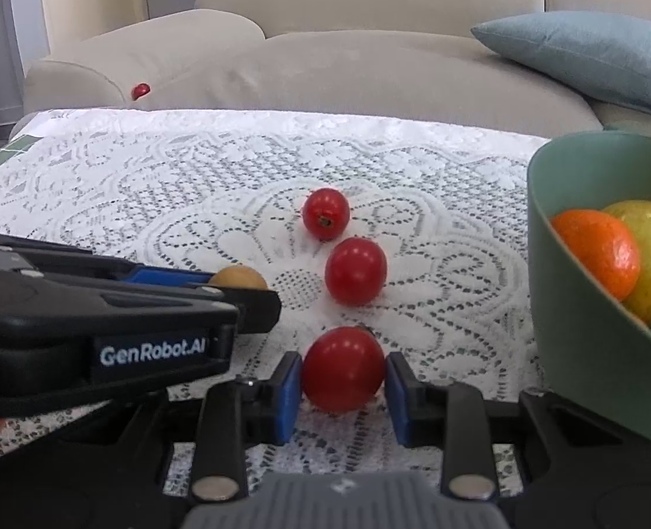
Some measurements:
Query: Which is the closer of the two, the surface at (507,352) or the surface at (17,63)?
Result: The surface at (507,352)
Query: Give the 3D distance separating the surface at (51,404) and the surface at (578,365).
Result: 0.136 metres
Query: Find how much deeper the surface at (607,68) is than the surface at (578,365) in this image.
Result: 0.369 metres
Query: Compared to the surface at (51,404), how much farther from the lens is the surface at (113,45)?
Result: 0.660 metres
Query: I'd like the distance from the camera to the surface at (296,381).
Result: 0.123 metres
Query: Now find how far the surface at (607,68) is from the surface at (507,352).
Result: 0.539 metres
